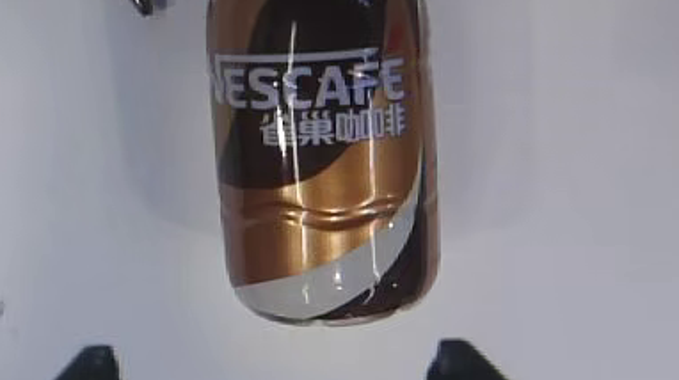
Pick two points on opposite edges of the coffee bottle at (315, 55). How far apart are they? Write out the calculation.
Real size ≈ 5.3 cm
Opposite edges: (209, 64), (426, 47)
Size in the image = √((426 − 209)² + (64 − 47)²) = 218 px
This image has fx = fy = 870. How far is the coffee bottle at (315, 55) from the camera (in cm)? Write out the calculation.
Distance from the camera = focal length × real size / size in the image = 870 × 5.3 / 218 = 21.2 cm
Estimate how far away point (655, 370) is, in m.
0.279
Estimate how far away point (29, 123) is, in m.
0.260
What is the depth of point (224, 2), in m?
0.210
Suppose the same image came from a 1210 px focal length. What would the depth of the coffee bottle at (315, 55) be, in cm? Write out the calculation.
Distance from the camera = focal length × real size / size in the image = 1210 × 5.3 / 218 = 29.4 cm
